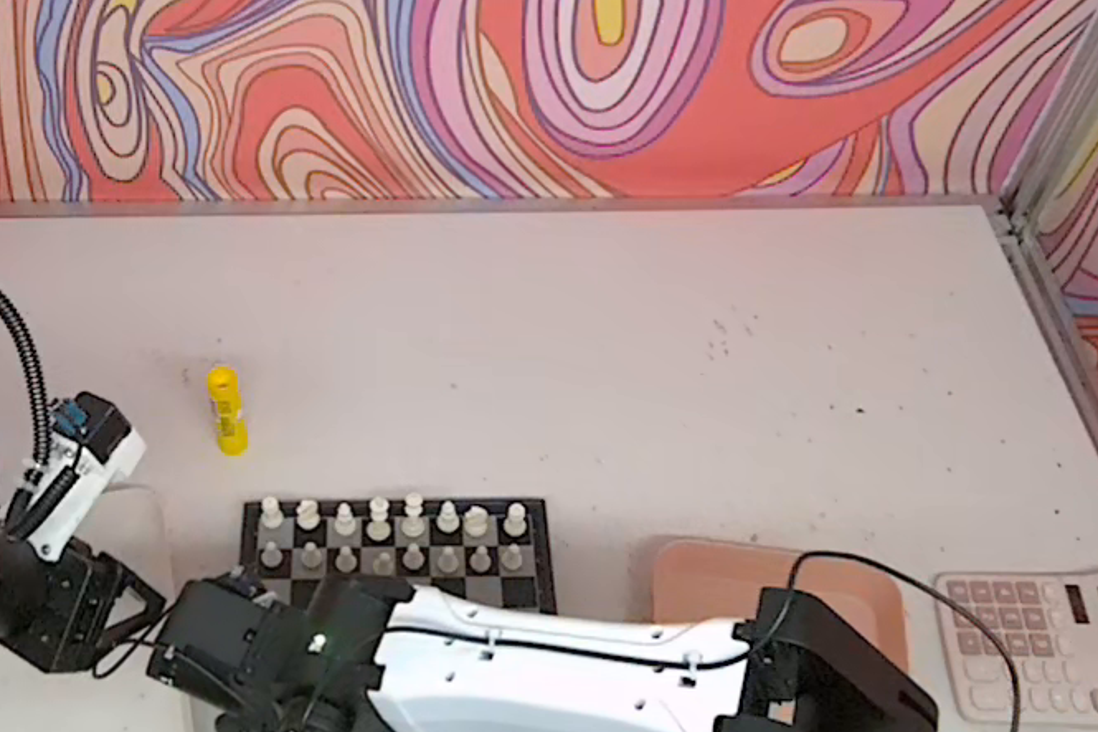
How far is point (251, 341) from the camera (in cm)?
112.9
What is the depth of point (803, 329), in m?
1.143
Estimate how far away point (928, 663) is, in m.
0.934
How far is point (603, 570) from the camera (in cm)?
96.8
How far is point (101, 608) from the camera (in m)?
0.683
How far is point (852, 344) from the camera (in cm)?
113.5
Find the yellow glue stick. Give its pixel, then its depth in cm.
(223, 382), 98.5 cm
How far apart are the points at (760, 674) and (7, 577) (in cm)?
38.8
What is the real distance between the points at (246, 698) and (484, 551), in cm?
33.3
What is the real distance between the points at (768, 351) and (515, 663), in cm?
65.8
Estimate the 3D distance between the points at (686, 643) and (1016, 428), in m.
0.701
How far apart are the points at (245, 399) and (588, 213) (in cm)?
42.0
